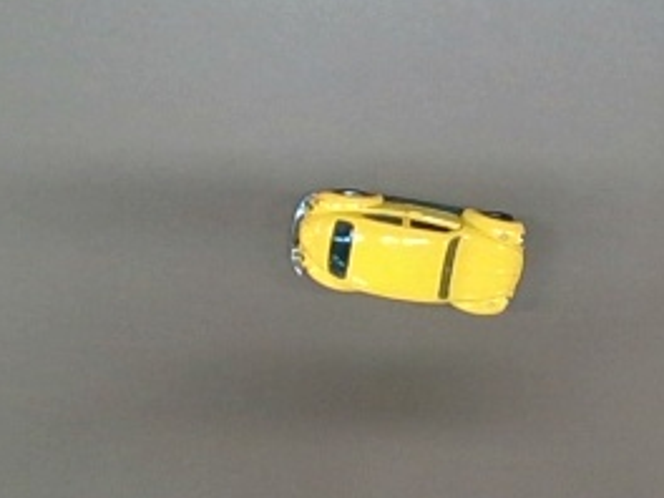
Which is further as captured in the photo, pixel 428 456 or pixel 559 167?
pixel 428 456

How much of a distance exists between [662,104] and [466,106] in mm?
93

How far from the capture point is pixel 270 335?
48.4 cm

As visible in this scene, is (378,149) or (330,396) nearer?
(378,149)

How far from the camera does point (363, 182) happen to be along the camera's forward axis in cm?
46.5

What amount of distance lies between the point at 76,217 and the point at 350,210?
0.13 m

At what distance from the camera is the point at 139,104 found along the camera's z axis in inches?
18.09

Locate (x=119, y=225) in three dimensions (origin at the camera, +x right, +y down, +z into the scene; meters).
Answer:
(-0.100, -0.011, 0.473)

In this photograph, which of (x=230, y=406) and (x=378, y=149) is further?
(x=230, y=406)

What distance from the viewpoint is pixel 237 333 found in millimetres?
484

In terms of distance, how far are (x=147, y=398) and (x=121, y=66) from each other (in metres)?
0.16

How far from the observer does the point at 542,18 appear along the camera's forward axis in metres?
0.44

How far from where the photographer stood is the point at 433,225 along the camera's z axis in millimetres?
443

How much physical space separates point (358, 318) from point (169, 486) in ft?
0.43

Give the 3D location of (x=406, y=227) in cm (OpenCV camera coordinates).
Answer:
(3.4, -0.9, 44.0)

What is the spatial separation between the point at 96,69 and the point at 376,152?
13.3cm

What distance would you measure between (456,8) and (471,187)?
0.08 m

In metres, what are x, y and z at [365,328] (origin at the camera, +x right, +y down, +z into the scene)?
(0.017, 0.039, 0.481)

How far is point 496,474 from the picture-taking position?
19.58 inches

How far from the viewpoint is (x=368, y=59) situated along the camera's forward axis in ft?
1.48

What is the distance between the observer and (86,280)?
0.48 meters
